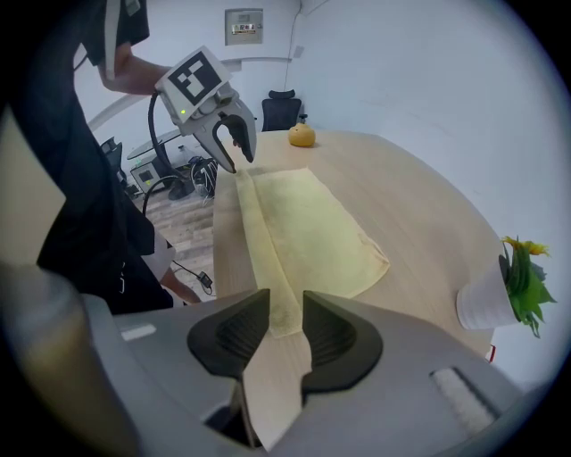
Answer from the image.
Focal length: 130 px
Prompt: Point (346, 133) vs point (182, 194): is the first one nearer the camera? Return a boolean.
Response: true

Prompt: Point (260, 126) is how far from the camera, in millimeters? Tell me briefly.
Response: Depth: 1623 millimetres.

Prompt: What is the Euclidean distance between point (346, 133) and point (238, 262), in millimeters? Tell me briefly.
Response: About 828 millimetres apart.

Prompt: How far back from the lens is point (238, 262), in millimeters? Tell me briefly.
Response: Estimated at 166 millimetres.

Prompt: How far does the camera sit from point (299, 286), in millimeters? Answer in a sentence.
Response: It's 150 millimetres away.

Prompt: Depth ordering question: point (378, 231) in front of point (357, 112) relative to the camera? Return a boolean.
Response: true

